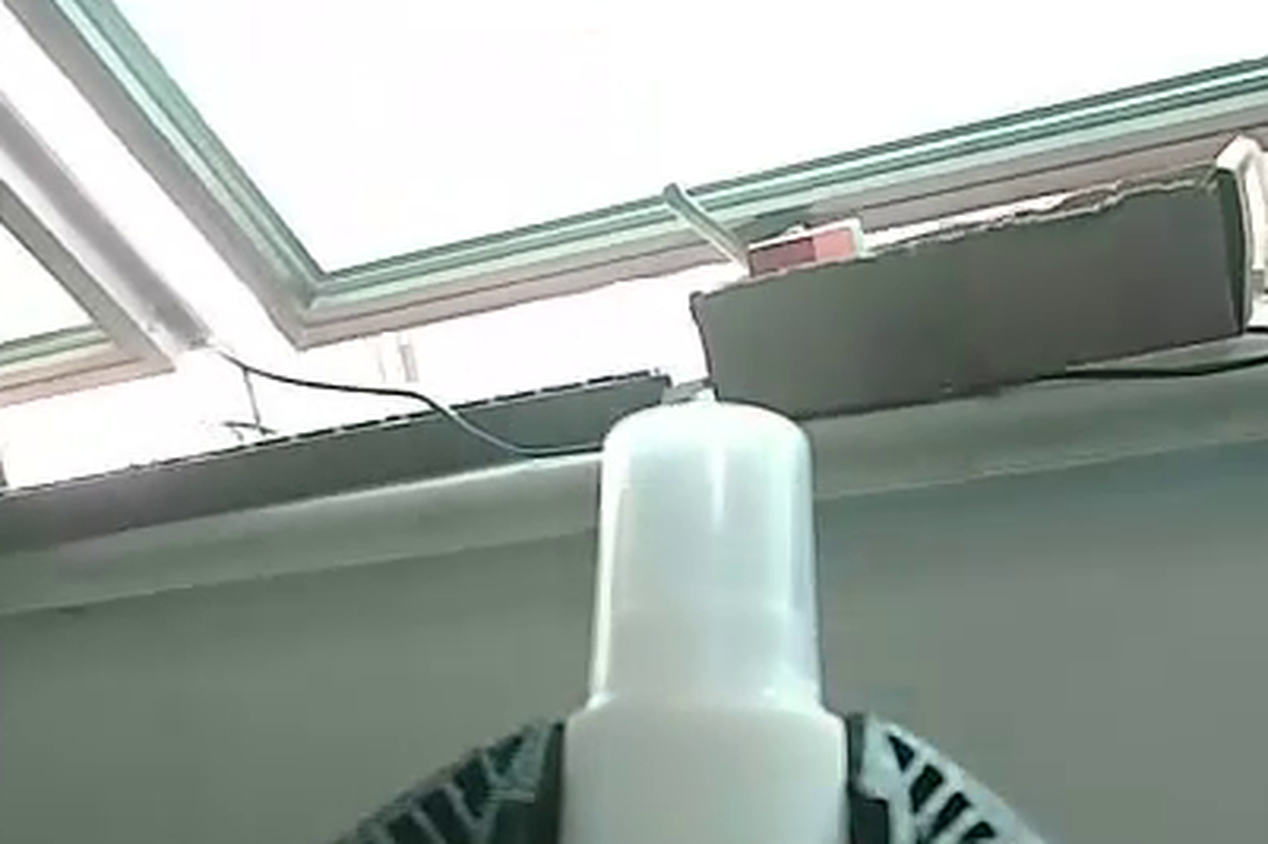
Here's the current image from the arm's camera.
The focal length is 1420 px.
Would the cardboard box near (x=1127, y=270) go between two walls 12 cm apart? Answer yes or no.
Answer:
Yes
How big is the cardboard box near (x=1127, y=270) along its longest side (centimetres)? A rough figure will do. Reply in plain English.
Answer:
Roughly 18 cm at its longest.
